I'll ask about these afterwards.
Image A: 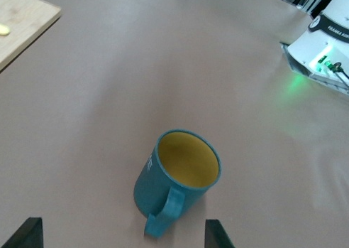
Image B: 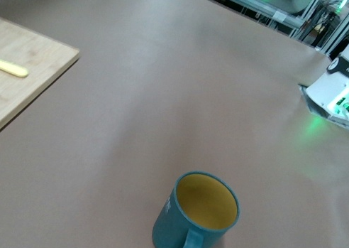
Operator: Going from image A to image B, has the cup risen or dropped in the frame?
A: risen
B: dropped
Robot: B
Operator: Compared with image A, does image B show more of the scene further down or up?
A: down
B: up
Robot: B
